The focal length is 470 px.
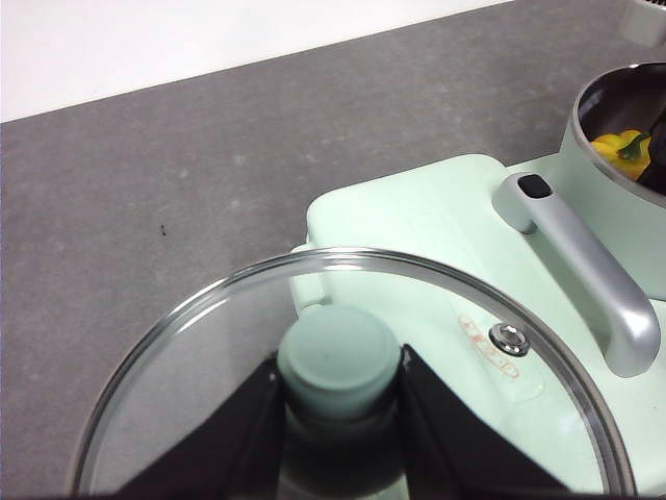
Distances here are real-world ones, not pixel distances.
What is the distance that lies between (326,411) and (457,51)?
64.2 centimetres

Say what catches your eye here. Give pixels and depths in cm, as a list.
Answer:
- lid (354,418): 10.8 cm

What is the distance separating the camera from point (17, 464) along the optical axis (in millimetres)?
346

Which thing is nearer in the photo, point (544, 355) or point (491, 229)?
point (544, 355)

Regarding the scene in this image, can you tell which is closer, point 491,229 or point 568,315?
point 568,315

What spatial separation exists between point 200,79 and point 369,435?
0.642m

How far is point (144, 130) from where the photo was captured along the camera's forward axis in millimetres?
591

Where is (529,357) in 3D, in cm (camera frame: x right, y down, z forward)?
(6.8, 3.9, 17.1)

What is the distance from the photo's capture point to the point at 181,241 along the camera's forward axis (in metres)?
0.471

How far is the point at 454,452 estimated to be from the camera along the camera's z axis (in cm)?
7.4

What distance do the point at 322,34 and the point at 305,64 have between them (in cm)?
5.5

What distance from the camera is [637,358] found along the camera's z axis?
0.819ft

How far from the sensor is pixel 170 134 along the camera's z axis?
1.909 feet

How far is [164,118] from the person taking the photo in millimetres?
604

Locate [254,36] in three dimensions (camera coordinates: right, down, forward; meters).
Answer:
(-0.118, -0.292, 0.648)

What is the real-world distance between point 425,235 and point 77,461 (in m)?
0.248

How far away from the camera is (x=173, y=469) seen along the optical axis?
72mm

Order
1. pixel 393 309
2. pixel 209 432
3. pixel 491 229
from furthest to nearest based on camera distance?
1. pixel 491 229
2. pixel 393 309
3. pixel 209 432
